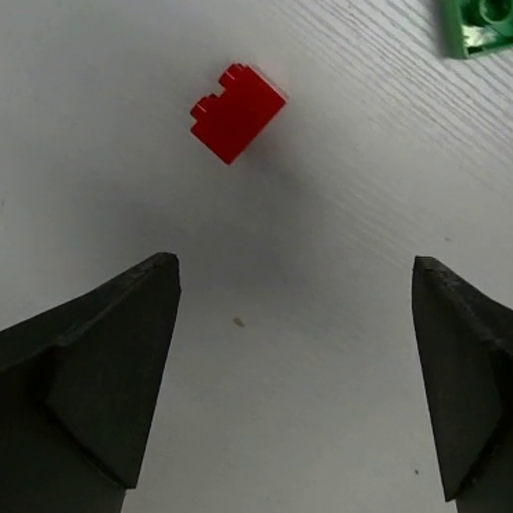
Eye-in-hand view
the red lego at (235,115) left-right relation to gripper = left
the green lego at (491,0) left-right relation to gripper = right
